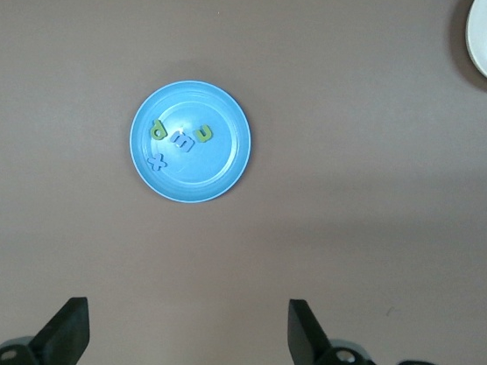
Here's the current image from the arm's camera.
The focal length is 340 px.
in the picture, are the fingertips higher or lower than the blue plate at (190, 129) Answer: lower
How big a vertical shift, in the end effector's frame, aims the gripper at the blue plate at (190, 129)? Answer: up 128mm
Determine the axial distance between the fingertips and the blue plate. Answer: 424mm
